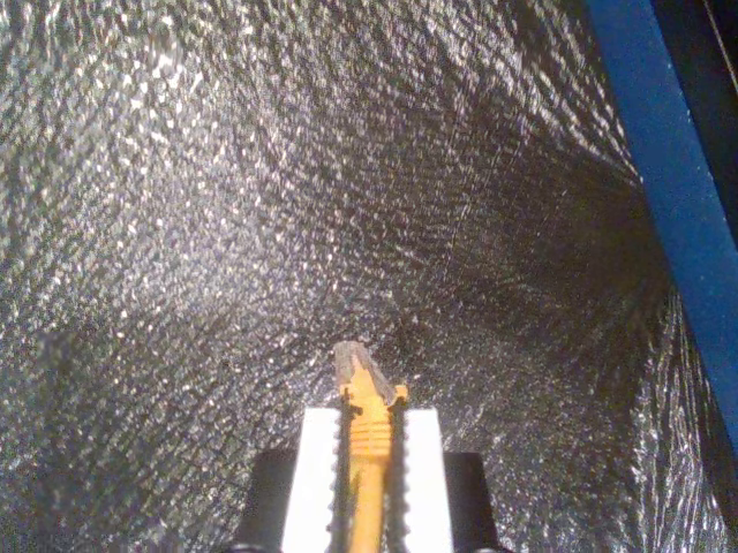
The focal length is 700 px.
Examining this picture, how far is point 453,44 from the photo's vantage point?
38.1 cm

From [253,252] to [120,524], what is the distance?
132 mm

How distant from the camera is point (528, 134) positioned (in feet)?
1.257

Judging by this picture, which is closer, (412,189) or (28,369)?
(28,369)

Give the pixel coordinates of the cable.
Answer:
(367, 421)

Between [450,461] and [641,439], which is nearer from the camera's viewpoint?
[450,461]

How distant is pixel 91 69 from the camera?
33.4 cm

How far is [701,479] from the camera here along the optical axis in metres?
0.353

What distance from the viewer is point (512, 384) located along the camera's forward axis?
0.349m

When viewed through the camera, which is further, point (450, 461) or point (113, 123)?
point (113, 123)

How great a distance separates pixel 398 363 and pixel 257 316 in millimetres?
71

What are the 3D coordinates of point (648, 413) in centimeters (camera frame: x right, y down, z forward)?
(13.7, 7.0, 35.8)

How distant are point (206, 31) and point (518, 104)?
167mm

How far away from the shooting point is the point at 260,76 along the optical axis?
1.161ft

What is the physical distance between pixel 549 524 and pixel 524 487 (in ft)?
0.067

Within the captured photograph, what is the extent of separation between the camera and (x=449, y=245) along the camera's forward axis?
0.360 meters

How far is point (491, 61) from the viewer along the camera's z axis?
385mm

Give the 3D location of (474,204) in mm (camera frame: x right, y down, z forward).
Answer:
(51, -37, 368)
